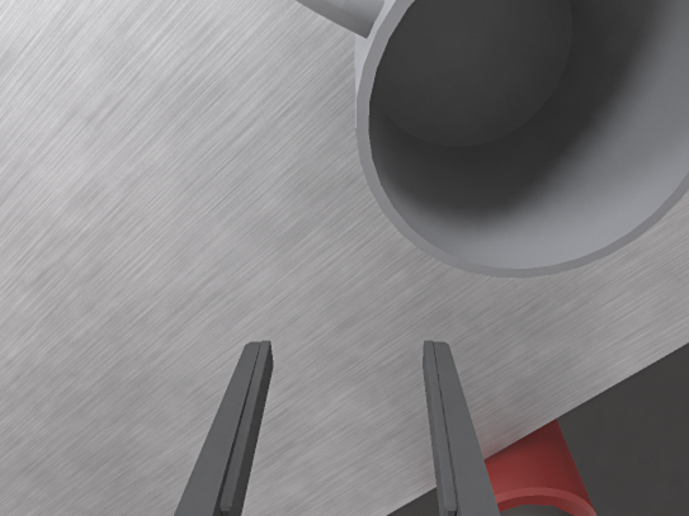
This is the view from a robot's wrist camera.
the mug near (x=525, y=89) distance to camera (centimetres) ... 22.0
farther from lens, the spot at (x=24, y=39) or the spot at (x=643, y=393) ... spot at (x=643, y=393)
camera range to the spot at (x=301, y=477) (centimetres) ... 34.7
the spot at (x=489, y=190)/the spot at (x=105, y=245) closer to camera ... spot at (x=489, y=190)
